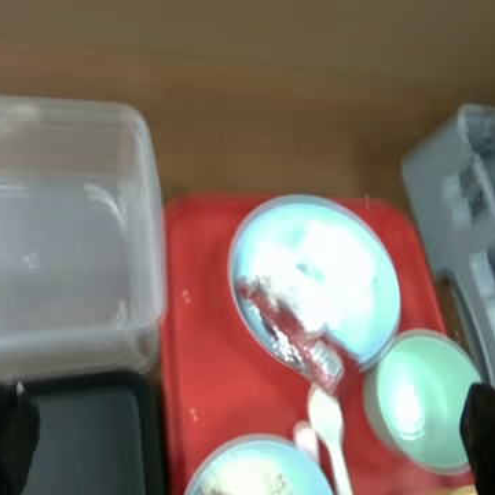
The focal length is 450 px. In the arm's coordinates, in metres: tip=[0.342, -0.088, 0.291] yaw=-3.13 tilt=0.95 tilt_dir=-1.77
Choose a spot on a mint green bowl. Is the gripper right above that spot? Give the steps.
Mint green bowl: pixel (421, 378)
Going straight down, the gripper lands at: (142, 453)
Gap right in the image ≈ 0.272 m
Gap up in the image ≈ 0.073 m
Image right, in the arm's axes = (cos(yaw), sin(yaw)) = (cos(-3.13), sin(-3.13)) = (-1.000, -0.012)
Image up, in the arm's axes = (-sin(yaw), cos(yaw)) = (0.012, -1.000)
Move = gap right × image right + gap up × image up = 0.272 × (-1.000, -0.012) + 0.073 × (0.012, -1.000) = (-0.271, -0.076) m
Goal = tip + move = (0.342, -0.088) + (-0.271, -0.076) = (0.071, -0.164) m
Length of the move = √((-0.271)² + (-0.076)²) = 0.281 m
Lined up (within 0.02 m)? 0.281 ≥ 0.02, so no
